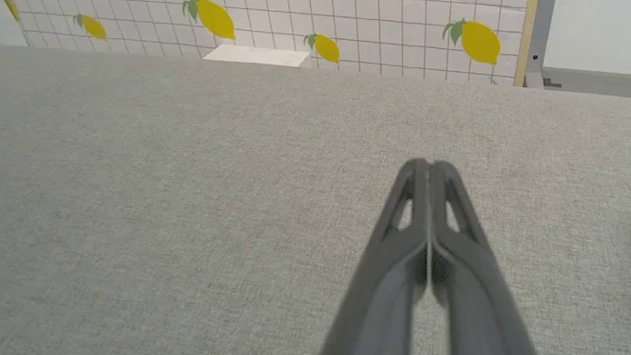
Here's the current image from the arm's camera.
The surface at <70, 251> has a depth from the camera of thirty centimetres.
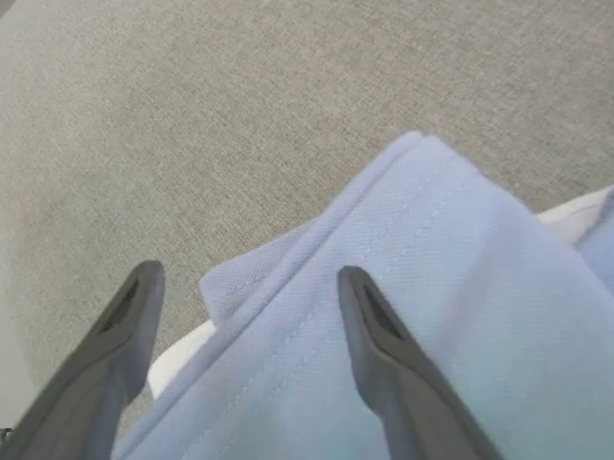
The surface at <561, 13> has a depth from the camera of eighteen centimetres.
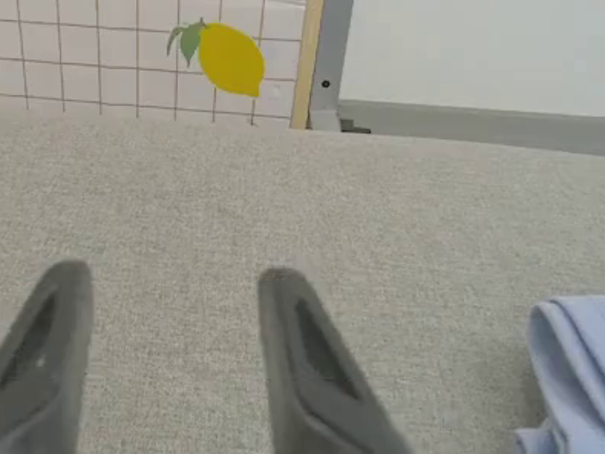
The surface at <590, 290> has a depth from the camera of thirty-four centimetres.
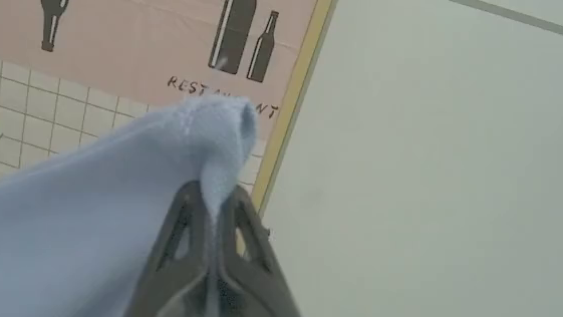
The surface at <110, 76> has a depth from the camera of seventy-three centimetres.
